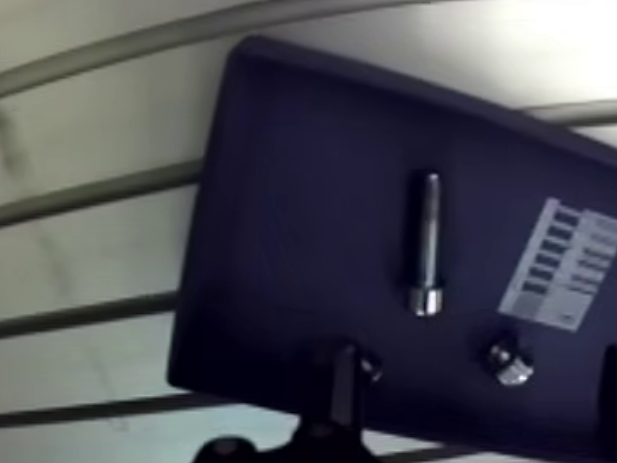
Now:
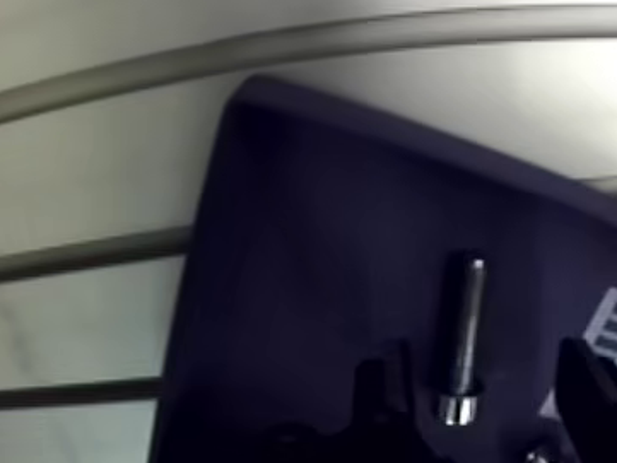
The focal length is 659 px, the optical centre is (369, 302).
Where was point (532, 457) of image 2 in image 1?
[496, 350]
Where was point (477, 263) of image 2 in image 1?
[433, 177]
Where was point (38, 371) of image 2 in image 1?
[73, 293]
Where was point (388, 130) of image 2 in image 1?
[356, 70]
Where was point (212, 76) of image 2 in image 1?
[218, 37]
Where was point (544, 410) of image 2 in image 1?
[503, 308]
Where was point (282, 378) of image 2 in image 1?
[281, 284]
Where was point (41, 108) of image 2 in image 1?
[78, 69]
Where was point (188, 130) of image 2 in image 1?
[200, 81]
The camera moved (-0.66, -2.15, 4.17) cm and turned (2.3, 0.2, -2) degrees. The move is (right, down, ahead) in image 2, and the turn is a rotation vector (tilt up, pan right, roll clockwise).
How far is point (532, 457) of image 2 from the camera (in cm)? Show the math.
Same point in image 1: (496, 350)
Lens distortion: too large to triangulate
Depth by eye ≈ 21.2 cm
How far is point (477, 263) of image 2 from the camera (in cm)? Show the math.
Same point in image 1: (433, 177)
Lens distortion: small
With the camera's turn undone = (433, 177) rotated by (-2.3, -0.2, 2) degrees = (434, 206)
Parallax in y = 206 - 263 = -57 px
Pixels from centre = 206 - 302 = -96 px
Depth = (focal length * move down - pixels from centre * move ahead) / parallax = (659 * (-2.15) - (-96) * 4.17) / (-57) = (-1416.85 - (-400.32)) / (-57) = -1016.53 / (-57) = 17.8 cm
